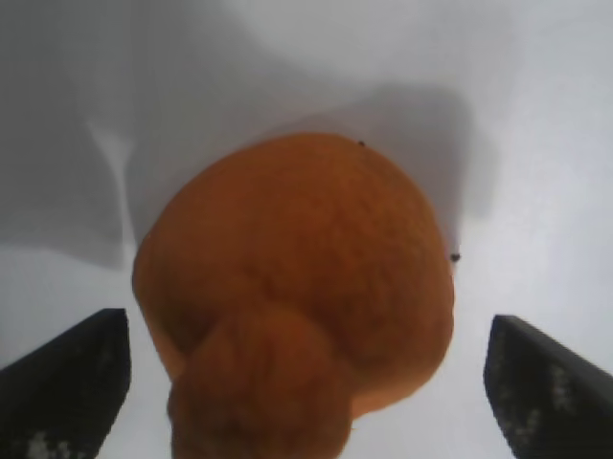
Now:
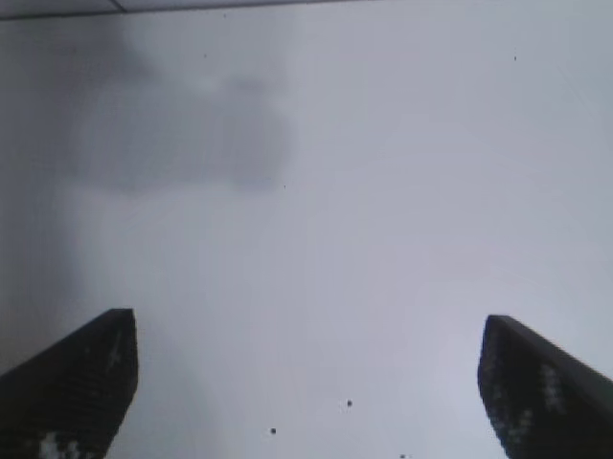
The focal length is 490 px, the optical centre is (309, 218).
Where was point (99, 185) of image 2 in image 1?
out of view
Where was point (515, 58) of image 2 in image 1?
out of view
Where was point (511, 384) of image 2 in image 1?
on the gripper
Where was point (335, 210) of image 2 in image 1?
out of view
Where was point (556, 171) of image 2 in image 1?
out of view
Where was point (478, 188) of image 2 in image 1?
out of view
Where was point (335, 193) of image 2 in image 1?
out of view
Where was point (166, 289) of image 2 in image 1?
out of view
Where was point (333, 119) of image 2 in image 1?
out of view
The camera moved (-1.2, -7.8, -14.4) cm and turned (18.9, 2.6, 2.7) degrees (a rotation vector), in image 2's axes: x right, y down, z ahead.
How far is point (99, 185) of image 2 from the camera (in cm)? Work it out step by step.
In image 1: out of view, so can't triangulate
Estimated depth ≈ 29.2 cm
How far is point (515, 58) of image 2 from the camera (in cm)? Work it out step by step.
In image 1: out of view, so can't triangulate
Estimated depth ≈ 28.6 cm
